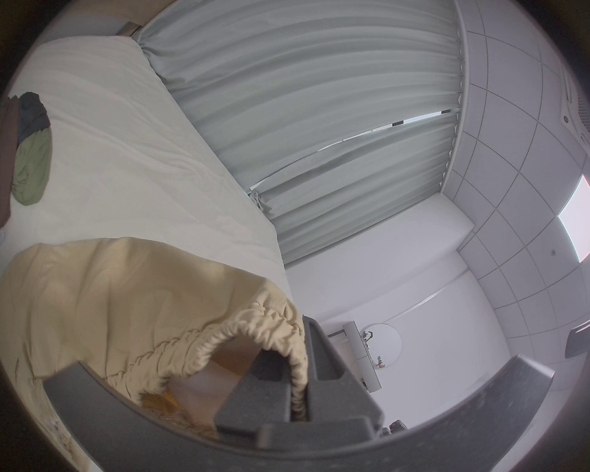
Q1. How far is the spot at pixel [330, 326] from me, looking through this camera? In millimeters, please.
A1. 2187

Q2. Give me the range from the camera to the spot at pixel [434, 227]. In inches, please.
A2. 72.6

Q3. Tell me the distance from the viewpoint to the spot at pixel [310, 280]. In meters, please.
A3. 2.146

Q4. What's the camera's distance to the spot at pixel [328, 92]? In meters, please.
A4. 0.834

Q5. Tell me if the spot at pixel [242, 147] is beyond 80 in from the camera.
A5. no

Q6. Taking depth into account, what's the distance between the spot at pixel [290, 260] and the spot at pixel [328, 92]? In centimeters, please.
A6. 190.6

